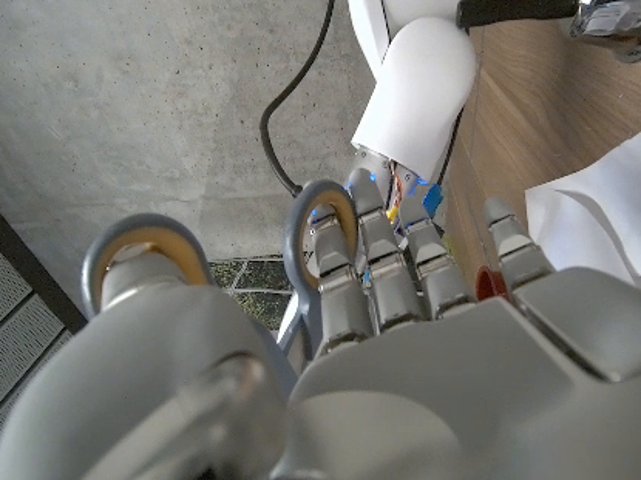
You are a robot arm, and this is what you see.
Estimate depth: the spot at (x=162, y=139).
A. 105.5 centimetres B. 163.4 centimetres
A. 105.5 centimetres
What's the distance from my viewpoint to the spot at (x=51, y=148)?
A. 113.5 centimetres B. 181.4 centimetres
A. 113.5 centimetres
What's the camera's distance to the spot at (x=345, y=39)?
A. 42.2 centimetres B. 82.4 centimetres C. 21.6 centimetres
B. 82.4 centimetres
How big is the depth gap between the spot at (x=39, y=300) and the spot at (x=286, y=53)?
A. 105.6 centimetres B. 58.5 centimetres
B. 58.5 centimetres
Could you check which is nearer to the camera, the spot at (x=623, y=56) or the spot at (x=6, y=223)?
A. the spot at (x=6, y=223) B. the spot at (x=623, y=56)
B. the spot at (x=623, y=56)
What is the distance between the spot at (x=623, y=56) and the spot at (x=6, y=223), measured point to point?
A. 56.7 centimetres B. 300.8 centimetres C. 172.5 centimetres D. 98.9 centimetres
C. 172.5 centimetres
